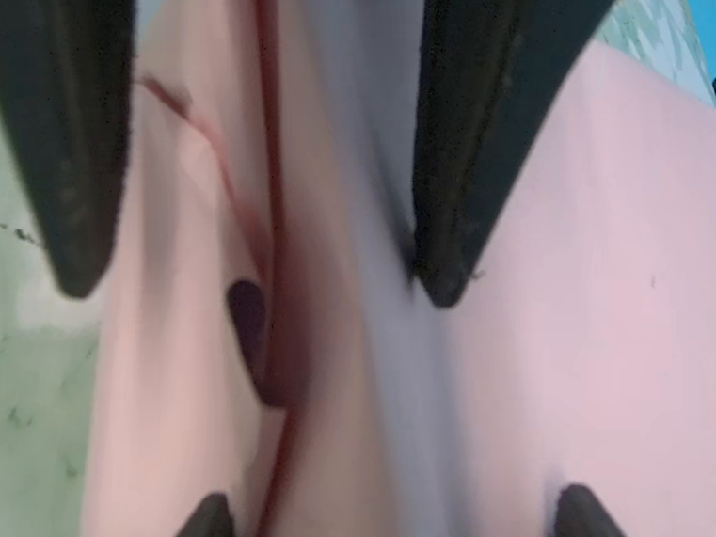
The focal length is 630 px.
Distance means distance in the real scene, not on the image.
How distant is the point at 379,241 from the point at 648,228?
0.294ft

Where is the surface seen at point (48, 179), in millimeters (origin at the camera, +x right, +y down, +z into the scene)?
(-34, -10, 70)

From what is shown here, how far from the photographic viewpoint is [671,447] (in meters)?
0.135

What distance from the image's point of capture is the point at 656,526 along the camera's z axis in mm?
127

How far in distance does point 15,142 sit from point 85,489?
0.087 metres

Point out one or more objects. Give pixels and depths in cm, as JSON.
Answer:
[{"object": "paper", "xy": [610, 301], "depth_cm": 13.5}]

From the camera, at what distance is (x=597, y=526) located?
8.7 centimetres

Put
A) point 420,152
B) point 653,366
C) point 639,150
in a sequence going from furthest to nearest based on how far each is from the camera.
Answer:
point 639,150 → point 653,366 → point 420,152

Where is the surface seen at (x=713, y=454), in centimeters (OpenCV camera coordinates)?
(7.9, 3.7, 14.6)

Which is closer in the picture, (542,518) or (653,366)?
(542,518)

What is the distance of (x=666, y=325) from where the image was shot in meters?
0.146

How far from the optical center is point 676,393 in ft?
0.465

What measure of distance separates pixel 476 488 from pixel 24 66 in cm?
7.9

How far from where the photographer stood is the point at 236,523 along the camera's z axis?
3.81 inches

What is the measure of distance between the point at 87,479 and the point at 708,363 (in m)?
0.140

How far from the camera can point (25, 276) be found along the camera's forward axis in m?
0.136

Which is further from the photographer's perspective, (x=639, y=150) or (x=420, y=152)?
(x=639, y=150)

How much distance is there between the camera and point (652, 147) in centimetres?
16.5
